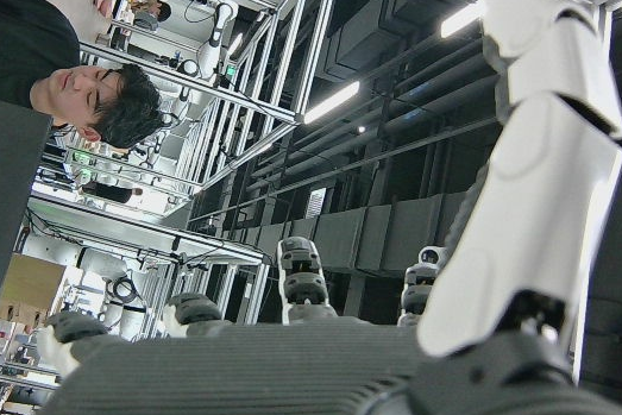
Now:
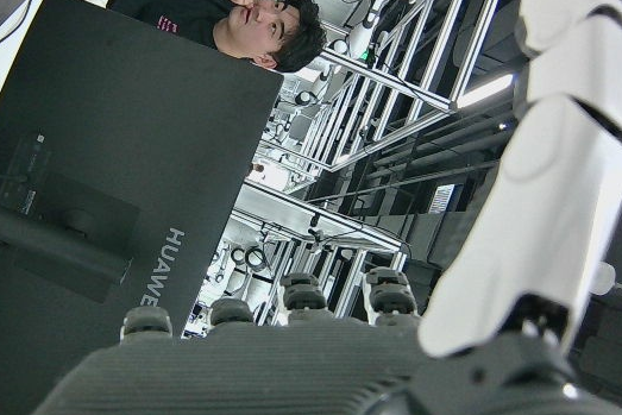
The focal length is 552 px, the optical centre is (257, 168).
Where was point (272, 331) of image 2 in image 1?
on the gripper
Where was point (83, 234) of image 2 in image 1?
out of view
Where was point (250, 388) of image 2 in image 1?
on the gripper
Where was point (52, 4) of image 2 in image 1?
out of view
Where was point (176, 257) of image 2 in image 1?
out of view
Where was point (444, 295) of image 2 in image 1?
on the gripper
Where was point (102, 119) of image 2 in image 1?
out of view
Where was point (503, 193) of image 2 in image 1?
on the gripper
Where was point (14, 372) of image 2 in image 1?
out of view
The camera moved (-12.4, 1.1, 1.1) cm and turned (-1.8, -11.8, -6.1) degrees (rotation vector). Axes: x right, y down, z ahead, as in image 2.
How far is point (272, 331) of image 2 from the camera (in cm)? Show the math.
In image 1: it moves with the camera, so can't triangulate
Depth by eye ≈ 9.4 cm
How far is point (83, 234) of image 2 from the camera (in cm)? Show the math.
In image 1: out of view, so can't triangulate
Depth by eye ≈ 64.0 cm
